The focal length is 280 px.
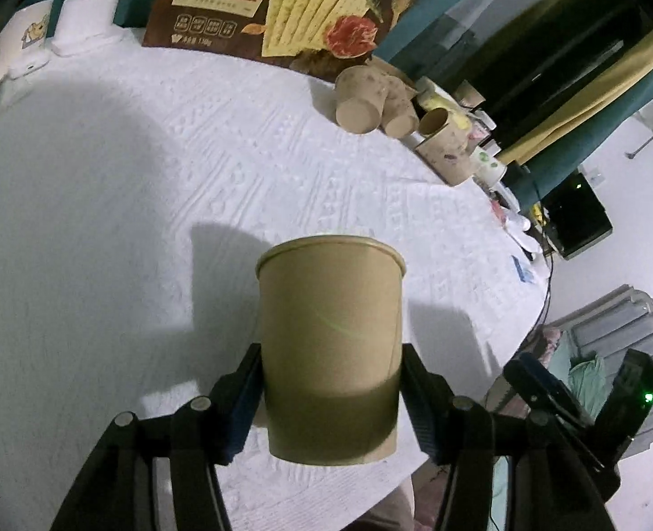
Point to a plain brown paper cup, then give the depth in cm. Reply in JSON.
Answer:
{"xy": [328, 349], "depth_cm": 8.6}

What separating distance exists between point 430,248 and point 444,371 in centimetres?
13.1

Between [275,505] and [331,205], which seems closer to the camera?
[275,505]

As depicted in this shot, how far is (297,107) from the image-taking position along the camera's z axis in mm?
284

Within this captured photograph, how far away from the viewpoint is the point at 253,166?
0.202 metres

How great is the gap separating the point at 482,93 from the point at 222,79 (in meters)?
1.175

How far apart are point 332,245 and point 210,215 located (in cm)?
10.3

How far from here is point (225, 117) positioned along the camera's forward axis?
8.40 inches

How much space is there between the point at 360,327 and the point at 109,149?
200 mm

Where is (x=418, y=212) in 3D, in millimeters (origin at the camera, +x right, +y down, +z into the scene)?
(106, -62, 304)

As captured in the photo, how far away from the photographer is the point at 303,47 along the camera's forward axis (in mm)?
307

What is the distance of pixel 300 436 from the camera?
8.0 cm

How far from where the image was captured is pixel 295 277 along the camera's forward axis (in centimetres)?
9.7

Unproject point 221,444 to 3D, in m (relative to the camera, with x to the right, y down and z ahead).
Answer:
(-0.030, 0.049, 0.061)

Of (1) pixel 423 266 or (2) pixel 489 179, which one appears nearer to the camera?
(1) pixel 423 266

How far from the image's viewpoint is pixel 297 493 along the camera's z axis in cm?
10.9

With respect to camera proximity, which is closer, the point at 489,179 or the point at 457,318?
the point at 457,318

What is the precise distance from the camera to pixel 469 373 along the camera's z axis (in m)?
0.226
